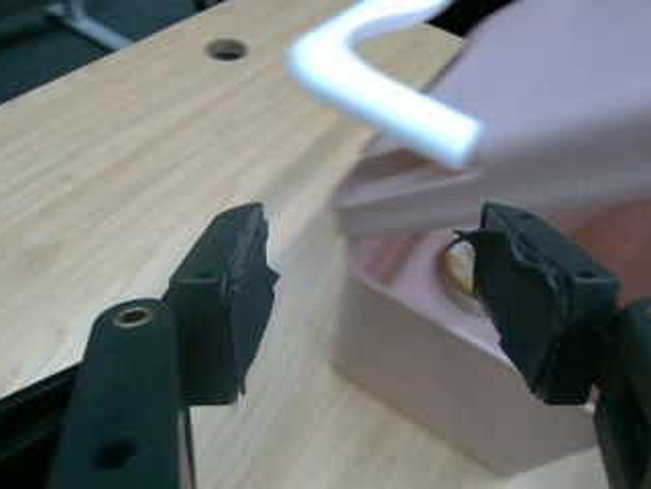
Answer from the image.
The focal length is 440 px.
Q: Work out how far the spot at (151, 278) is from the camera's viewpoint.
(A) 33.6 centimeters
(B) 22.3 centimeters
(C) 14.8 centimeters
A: A
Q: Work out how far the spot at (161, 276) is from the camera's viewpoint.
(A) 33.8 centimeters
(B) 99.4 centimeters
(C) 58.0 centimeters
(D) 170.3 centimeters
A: A
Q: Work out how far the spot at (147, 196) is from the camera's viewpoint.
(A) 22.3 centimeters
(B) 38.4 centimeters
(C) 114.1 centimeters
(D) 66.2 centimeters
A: B
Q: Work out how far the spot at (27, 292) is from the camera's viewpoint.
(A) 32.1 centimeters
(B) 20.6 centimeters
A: A
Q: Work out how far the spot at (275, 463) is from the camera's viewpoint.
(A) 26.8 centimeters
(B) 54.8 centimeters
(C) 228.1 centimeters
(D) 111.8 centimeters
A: A
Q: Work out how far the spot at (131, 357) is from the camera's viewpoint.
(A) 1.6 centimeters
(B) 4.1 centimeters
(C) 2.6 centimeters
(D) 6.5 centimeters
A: D
